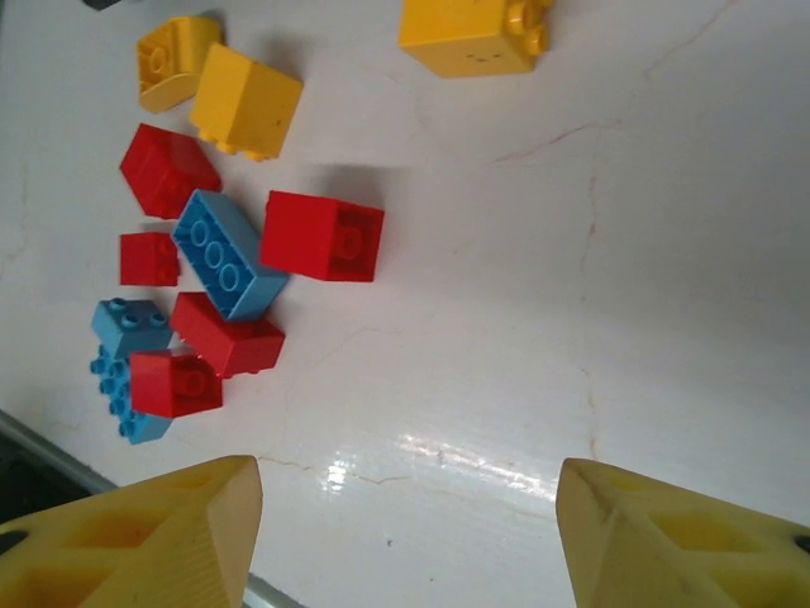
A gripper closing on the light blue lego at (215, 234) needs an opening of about 37 millimetres.
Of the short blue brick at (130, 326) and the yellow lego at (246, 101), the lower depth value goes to the yellow lego.
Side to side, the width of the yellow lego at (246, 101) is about 43 millimetres.
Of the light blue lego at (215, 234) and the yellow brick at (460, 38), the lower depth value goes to the yellow brick.
